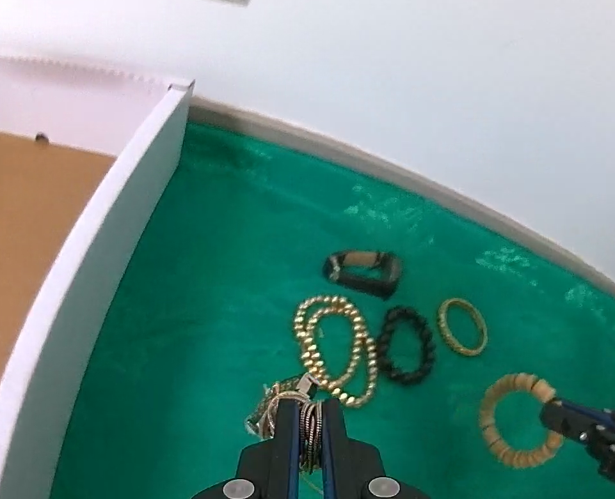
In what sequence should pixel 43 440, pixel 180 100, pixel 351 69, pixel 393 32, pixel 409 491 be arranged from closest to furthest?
pixel 409 491
pixel 43 440
pixel 180 100
pixel 393 32
pixel 351 69

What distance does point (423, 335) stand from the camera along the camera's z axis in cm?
36.3

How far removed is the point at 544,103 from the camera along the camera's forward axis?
0.35 m

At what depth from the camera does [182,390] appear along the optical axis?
10.09 inches

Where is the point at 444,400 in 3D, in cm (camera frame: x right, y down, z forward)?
(12.8, 13.7, 33.0)

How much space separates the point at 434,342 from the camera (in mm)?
366

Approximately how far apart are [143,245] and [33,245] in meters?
0.10

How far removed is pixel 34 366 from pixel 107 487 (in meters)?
0.11

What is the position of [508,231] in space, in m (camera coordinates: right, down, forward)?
(0.267, -0.032, 0.480)

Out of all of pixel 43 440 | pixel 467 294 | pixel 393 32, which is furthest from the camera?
pixel 467 294

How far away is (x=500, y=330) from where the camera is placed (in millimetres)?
415

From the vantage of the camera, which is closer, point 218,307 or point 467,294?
point 218,307

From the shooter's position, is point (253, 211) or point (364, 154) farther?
point (364, 154)

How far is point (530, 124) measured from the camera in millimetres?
376

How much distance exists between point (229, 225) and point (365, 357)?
0.17 meters

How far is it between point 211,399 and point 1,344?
0.17 meters

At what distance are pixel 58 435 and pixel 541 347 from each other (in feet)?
1.70

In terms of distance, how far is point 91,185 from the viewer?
329 mm

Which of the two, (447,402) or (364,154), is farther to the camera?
(364,154)

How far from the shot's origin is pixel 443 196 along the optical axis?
452 mm

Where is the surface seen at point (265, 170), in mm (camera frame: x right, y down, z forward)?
(-43, -84, 406)

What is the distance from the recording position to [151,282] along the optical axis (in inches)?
11.76

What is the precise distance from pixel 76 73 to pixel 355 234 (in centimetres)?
32.2
